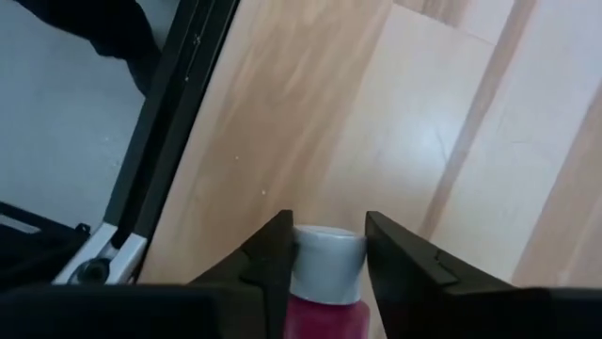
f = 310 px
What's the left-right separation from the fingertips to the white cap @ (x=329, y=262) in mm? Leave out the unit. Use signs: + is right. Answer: -2
